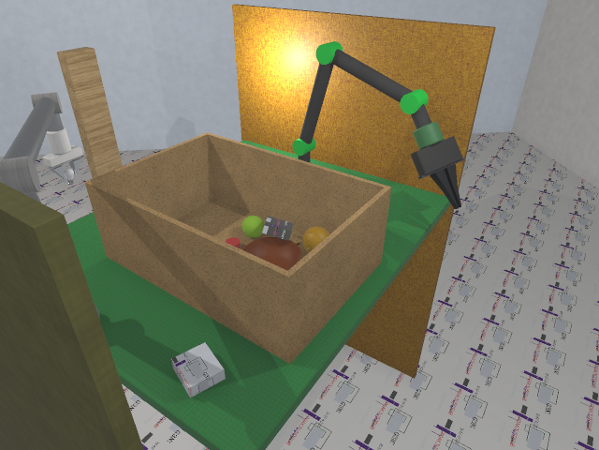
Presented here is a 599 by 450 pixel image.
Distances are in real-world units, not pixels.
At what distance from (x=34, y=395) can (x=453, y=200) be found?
973mm

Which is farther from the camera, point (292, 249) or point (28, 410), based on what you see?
point (292, 249)

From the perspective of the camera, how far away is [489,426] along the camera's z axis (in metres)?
1.713

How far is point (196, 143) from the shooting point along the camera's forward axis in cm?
125.7

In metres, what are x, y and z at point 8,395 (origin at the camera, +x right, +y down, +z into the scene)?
(-0.437, 0.256, 0.651)

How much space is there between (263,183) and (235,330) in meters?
0.468

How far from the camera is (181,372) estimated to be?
31.37 inches

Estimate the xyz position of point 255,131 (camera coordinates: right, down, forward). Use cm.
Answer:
(-18.2, -38.2, 177.3)

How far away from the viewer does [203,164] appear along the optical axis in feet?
4.292

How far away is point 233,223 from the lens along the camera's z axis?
127.3 cm

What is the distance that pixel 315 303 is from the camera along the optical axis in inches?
33.77

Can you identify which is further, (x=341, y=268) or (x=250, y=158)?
(x=250, y=158)

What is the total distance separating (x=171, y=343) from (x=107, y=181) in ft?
1.437

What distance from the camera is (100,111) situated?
8.536 ft

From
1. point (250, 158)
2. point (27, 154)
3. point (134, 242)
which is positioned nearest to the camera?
point (27, 154)

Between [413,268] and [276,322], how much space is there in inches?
37.30

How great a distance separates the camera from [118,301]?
3.273ft

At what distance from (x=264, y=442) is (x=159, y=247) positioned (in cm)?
46.0

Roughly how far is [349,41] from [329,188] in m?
0.566

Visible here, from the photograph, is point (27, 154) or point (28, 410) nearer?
point (28, 410)

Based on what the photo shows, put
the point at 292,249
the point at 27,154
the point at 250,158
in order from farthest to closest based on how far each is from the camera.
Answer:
1. the point at 250,158
2. the point at 292,249
3. the point at 27,154

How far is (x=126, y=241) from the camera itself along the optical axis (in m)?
1.030

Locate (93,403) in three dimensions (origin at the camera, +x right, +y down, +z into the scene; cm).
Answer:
(-18.5, 16.0, 38.8)
